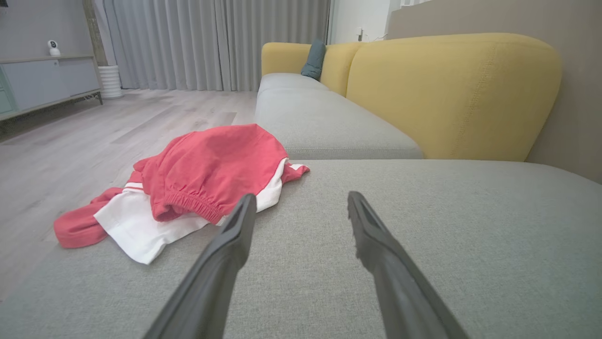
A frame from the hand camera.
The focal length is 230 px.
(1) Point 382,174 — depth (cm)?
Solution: 44.0 cm.
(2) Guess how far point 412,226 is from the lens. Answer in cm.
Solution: 30.9 cm.
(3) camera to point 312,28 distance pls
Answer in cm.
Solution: 333.2 cm.
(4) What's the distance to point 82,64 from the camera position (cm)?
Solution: 214.6 cm.
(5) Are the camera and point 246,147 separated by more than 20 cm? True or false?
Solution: True.
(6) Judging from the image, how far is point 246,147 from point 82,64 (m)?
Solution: 2.924 m.
